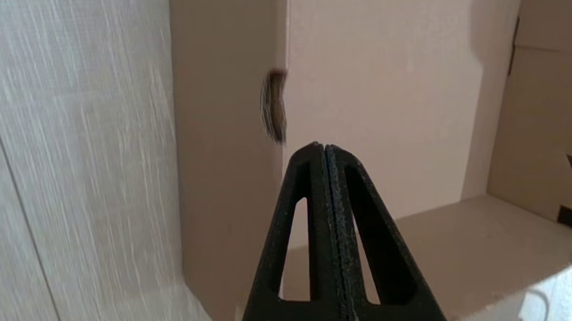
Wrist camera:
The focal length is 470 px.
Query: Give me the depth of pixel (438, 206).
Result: That's 399 millimeters.
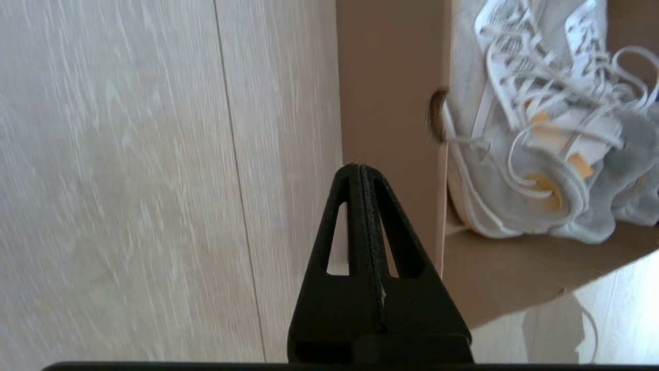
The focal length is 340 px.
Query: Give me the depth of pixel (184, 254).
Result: That's 253 millimeters.
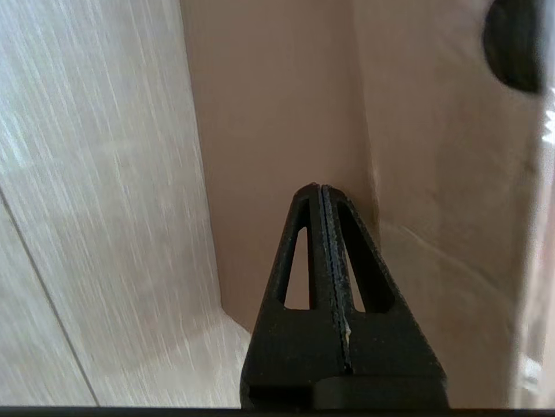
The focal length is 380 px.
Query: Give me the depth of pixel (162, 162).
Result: That's 176 millimeters.
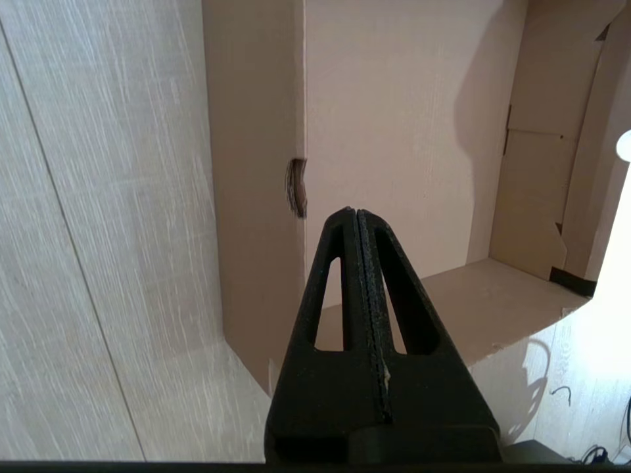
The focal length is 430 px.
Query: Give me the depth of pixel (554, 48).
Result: That's 340 millimeters.
